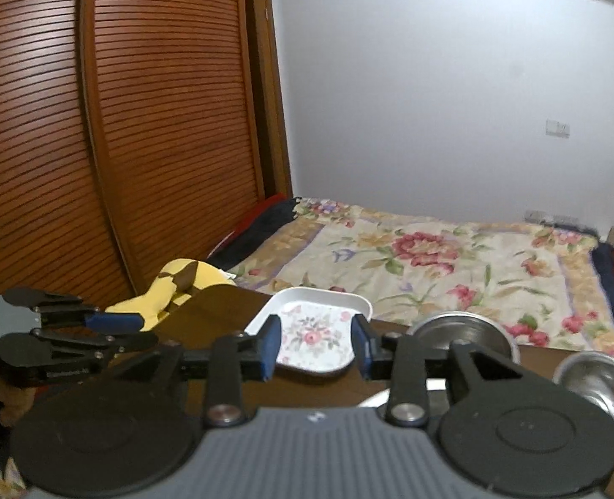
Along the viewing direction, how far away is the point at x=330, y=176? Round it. 2.32 m
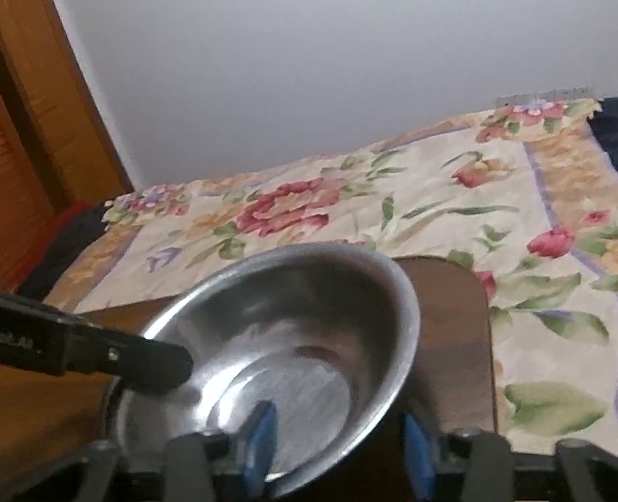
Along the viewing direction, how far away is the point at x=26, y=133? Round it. 1.24 m
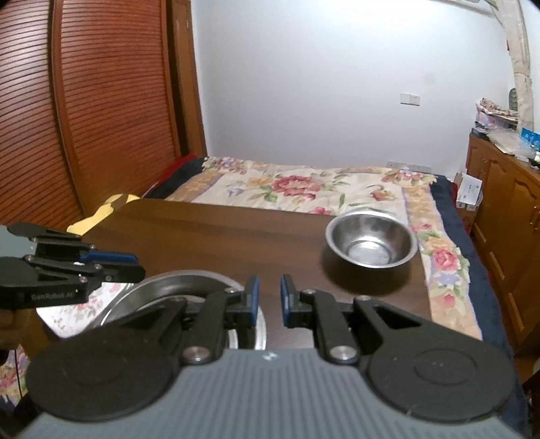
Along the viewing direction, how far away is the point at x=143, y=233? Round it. 0.46 m
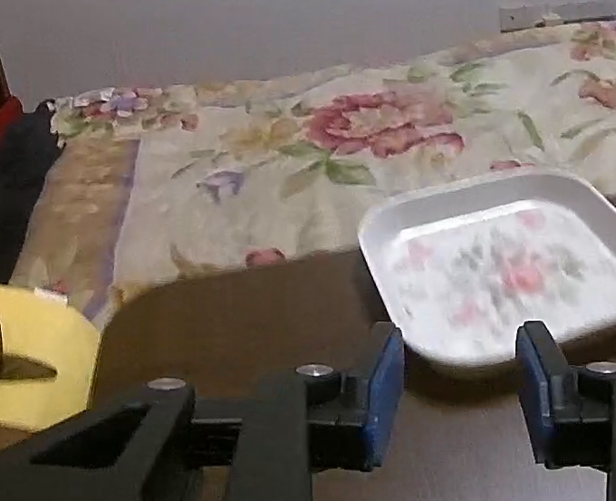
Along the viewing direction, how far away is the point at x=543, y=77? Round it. 1.24 m
